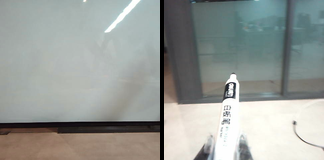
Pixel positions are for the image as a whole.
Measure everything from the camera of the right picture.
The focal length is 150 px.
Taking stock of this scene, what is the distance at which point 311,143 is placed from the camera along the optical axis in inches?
53.20

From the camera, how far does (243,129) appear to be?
1.482 metres

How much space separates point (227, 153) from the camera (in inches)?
3.09

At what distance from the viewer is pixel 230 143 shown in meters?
0.086

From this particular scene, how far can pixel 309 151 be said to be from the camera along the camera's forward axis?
1.264 metres

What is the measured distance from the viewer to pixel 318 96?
7.039 feet

